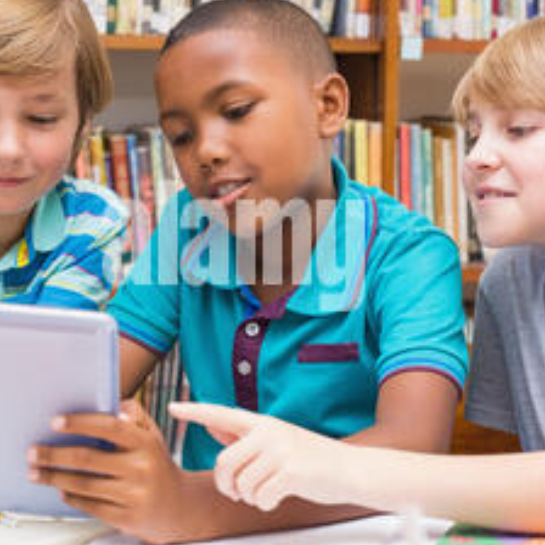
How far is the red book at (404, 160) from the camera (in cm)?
239.6
